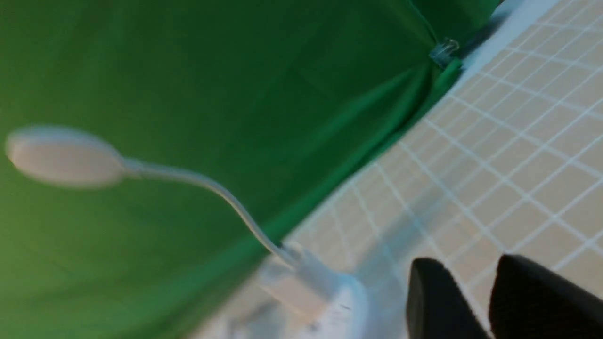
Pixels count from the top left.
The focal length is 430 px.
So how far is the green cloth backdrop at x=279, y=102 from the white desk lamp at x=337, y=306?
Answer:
~0.327 meters
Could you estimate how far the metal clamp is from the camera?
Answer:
~0.640 meters
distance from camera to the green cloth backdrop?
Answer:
~0.642 meters
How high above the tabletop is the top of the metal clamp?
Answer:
~0.054 meters
